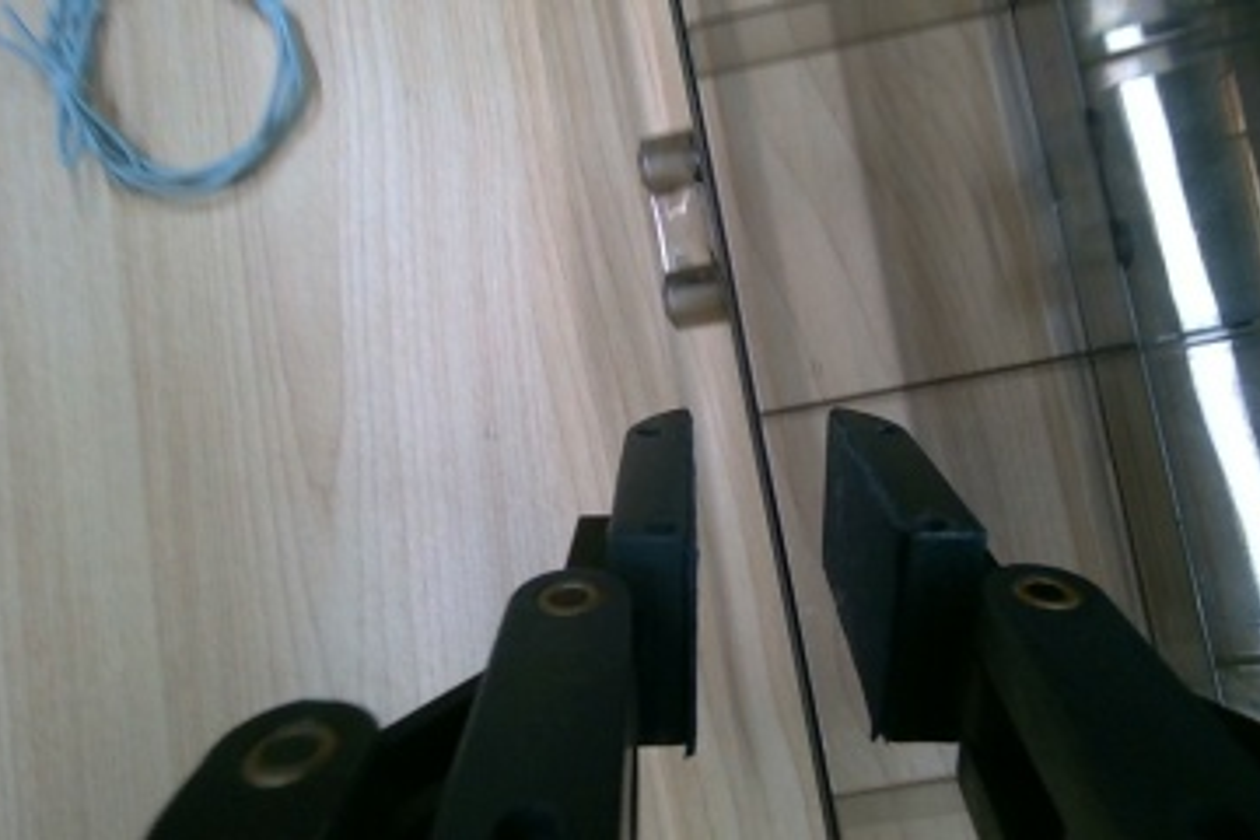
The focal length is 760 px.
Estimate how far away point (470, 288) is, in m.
0.173
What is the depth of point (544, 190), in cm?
17.6
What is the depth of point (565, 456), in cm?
17.1
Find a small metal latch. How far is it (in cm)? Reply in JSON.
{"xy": [694, 295], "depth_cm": 17.6}
